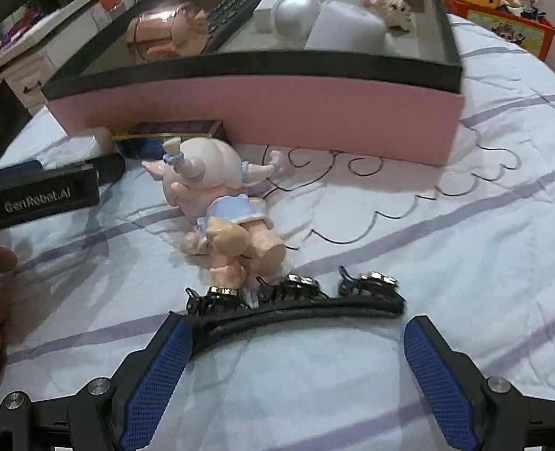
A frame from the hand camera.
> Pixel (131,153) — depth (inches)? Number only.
8
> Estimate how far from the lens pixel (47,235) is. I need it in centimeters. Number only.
18
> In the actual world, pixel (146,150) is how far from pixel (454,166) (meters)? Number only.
0.18
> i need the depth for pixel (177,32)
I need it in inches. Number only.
8
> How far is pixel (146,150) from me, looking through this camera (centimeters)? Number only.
19
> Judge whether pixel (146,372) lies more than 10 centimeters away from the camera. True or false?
false
